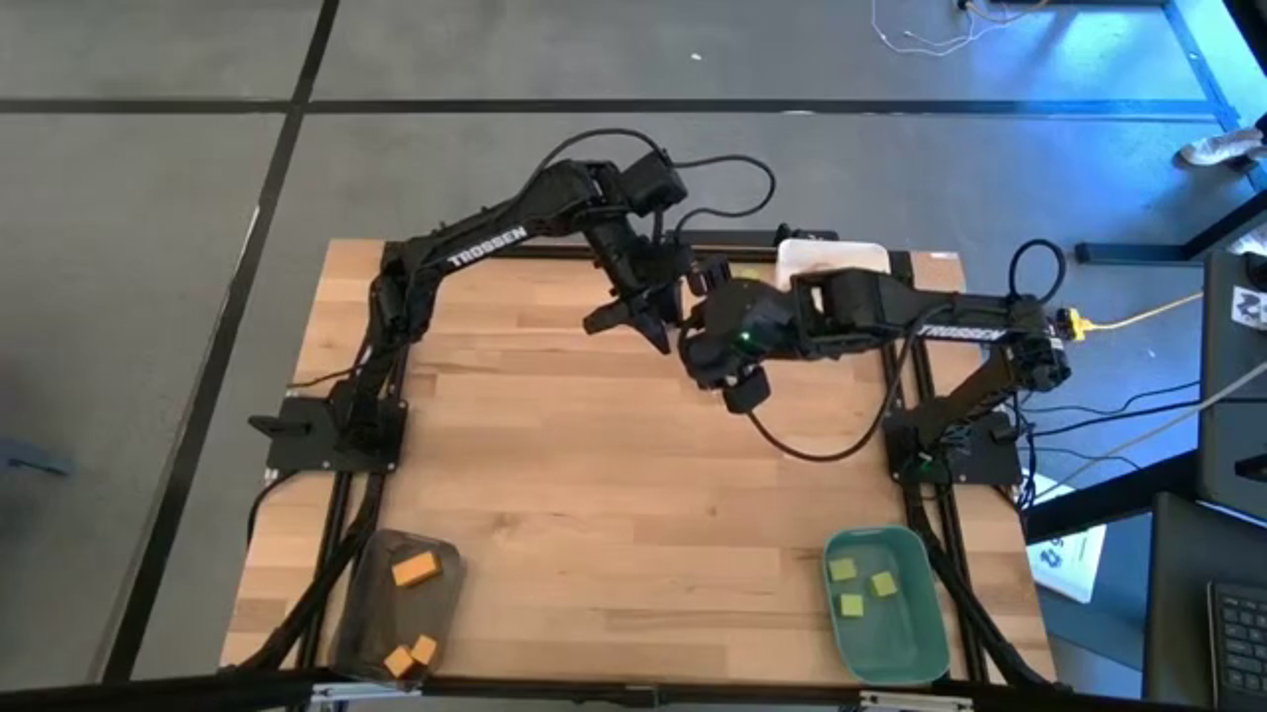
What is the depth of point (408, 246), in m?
0.700
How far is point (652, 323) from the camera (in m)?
0.775
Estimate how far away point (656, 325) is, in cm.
77.6
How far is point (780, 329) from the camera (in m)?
0.604
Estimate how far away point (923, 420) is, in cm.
92.8
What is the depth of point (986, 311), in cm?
61.6
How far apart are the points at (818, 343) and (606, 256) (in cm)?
28.7
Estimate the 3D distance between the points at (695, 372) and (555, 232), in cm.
22.2
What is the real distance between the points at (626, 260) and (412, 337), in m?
0.273
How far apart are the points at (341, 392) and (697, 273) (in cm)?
56.1
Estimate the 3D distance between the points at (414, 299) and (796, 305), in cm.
41.9
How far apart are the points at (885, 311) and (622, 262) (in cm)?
30.9
